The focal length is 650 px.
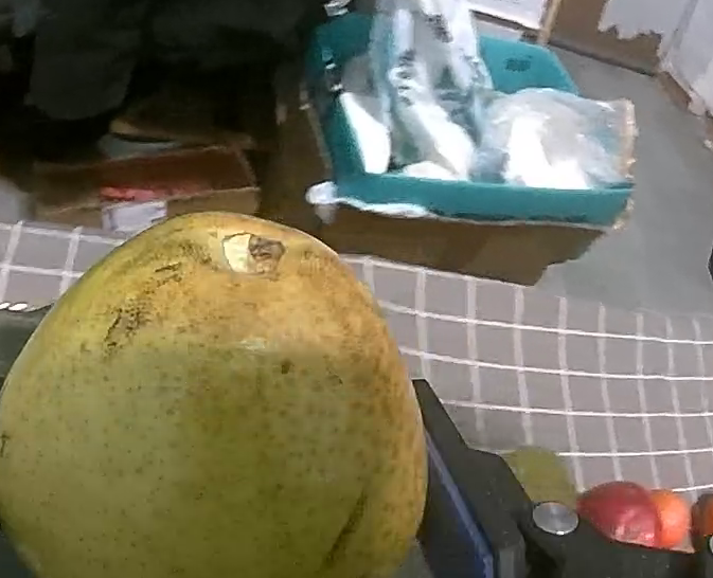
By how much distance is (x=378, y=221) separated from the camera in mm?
627

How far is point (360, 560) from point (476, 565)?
15 millimetres

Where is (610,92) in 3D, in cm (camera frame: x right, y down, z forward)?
(76.1, -53.1, 172.7)

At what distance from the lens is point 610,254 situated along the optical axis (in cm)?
123.9

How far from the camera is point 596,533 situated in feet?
0.263

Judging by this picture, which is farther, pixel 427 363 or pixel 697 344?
pixel 697 344

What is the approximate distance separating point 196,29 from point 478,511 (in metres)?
0.648

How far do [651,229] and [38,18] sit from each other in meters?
1.278

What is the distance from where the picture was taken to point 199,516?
68 mm

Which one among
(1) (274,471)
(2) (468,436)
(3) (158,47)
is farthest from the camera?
(3) (158,47)

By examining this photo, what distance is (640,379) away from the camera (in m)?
0.503

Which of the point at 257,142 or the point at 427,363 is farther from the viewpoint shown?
the point at 257,142

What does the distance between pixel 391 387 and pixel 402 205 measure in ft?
1.754

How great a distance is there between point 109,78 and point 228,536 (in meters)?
0.581

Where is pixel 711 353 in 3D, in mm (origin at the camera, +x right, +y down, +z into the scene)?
(332, 66, 537)

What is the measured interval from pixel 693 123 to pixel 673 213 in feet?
1.927

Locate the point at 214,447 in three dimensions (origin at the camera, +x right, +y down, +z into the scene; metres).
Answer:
(-0.015, 0.018, 0.069)

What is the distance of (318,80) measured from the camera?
2.153 ft

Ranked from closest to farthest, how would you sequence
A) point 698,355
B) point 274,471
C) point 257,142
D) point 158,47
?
1. point 274,471
2. point 698,355
3. point 158,47
4. point 257,142

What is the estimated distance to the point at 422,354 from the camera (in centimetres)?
44.0

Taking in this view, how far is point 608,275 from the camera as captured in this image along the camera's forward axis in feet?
3.918

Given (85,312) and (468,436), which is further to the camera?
(468,436)

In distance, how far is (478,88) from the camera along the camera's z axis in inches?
26.13
